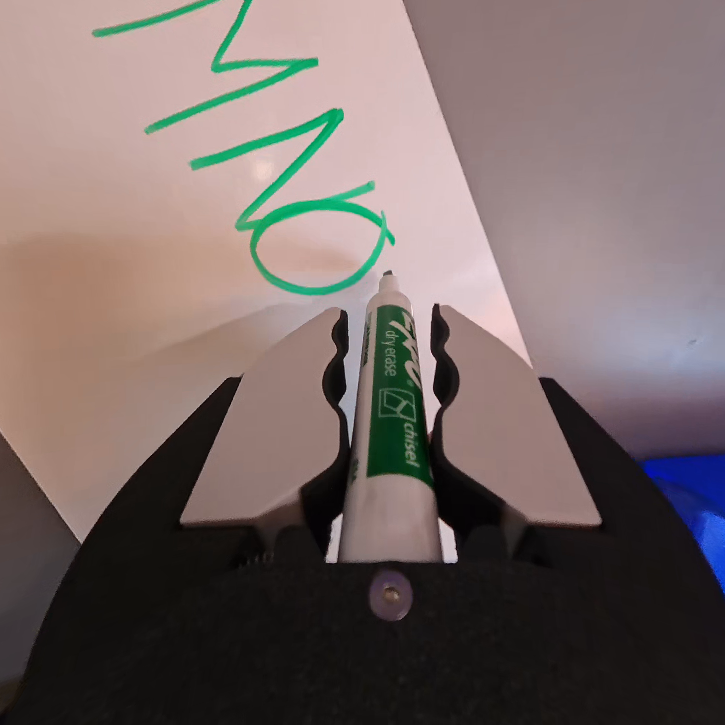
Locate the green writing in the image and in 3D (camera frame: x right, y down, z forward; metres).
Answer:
(295, 164), at (-0.027, -0.084, 0.153)

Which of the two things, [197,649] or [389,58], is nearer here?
[197,649]

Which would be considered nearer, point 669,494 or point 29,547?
point 669,494

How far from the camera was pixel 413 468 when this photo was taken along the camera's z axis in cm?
7.3

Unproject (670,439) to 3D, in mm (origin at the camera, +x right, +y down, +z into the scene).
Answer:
(169, 41, 192)

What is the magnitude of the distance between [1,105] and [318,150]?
0.12m

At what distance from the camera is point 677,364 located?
0.598ft

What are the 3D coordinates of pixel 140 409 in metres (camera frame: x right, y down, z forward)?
(-0.098, 0.020, 0.177)

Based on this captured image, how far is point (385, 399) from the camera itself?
8.6cm

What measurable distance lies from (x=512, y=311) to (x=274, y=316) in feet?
0.37

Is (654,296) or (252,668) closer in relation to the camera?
(252,668)

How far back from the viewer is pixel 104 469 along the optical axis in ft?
0.60

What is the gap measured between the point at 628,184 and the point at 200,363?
21.5 centimetres

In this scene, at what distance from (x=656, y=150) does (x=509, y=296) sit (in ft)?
0.32

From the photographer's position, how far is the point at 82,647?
54mm

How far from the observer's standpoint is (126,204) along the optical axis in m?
0.16

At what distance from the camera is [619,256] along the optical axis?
0.17m

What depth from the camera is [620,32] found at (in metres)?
0.14
